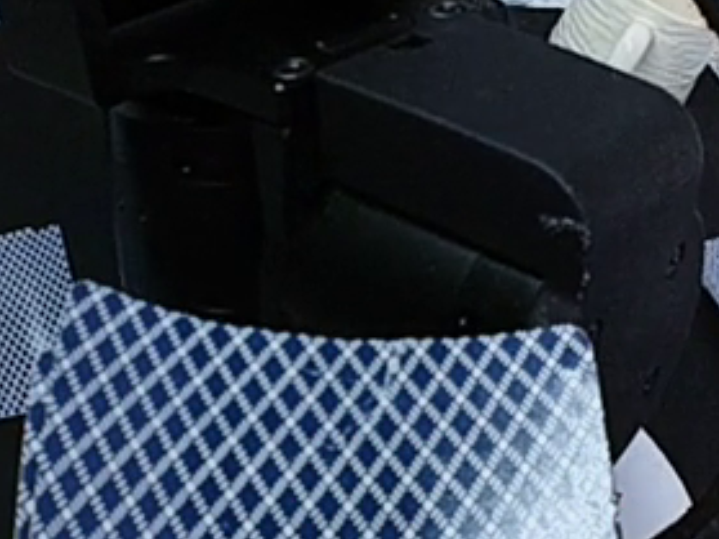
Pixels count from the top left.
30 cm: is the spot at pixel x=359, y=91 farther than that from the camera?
nope
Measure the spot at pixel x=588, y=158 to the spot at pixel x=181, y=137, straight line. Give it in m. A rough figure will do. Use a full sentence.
The real-world distance between the spot at pixel x=588, y=158 and the spot at pixel x=181, y=137 is approximately 0.08 m.
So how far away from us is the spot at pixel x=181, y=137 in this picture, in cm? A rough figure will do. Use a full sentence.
The camera sees the spot at pixel x=181, y=137 at a depth of 16 cm.
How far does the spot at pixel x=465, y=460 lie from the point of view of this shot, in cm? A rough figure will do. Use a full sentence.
From where the picture was taken, the spot at pixel x=465, y=460 is about 8 cm away.
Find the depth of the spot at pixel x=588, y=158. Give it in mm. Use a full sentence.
In this image, the depth of the spot at pixel x=588, y=158 is roughly 112 mm.
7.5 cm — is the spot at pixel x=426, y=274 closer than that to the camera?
nope
